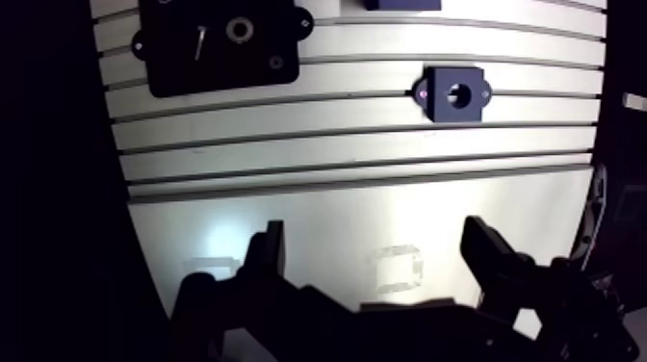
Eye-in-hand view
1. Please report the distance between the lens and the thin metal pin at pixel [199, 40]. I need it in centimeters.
42.9 cm or so.
